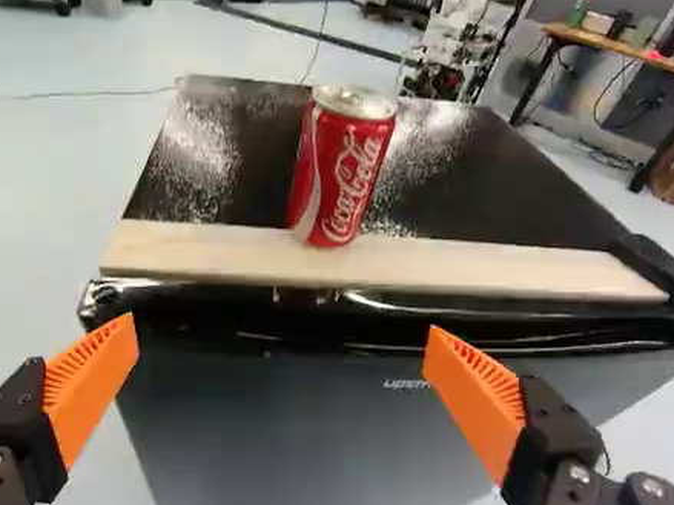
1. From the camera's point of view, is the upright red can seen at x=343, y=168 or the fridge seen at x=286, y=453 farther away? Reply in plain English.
The fridge is further.
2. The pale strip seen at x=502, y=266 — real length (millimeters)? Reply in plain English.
Around 427 millimeters long.
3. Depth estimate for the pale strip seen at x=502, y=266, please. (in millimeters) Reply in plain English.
Close to 291 millimeters.
